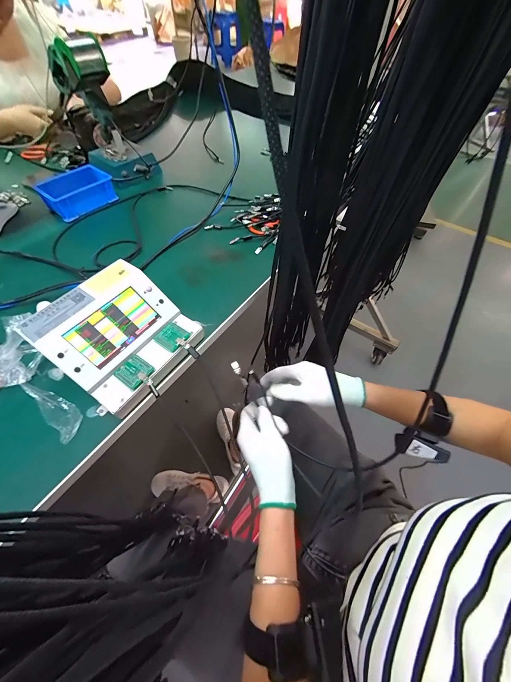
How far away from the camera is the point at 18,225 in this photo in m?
0.586

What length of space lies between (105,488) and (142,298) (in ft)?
2.286

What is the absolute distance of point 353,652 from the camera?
0.271 metres

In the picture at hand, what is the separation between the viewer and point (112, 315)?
37.1cm

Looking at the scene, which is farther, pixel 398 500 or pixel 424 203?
pixel 424 203

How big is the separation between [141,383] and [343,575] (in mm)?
364

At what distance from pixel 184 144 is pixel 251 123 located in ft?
0.922

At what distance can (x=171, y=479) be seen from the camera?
0.898m

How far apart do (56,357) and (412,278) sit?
233.2 centimetres

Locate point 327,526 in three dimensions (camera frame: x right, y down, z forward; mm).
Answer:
(114, 291, 417)

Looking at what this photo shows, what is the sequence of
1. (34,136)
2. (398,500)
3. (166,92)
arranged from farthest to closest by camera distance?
(166,92)
(34,136)
(398,500)

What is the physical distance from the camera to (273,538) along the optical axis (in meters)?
0.293

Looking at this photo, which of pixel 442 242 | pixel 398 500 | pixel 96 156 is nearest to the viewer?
pixel 398 500

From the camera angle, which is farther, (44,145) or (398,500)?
(44,145)

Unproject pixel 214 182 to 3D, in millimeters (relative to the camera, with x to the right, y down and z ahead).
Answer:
(-173, -668, 1102)

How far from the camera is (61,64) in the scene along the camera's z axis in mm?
569

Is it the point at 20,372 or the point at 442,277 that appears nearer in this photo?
the point at 20,372

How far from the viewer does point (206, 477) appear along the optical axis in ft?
2.980

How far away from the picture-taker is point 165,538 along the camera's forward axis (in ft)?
1.518

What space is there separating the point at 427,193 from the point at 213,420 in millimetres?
1139

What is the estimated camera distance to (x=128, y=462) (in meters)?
0.902

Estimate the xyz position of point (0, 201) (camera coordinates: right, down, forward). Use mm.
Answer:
(-603, -329, 616)

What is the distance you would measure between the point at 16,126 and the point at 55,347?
2.719 ft
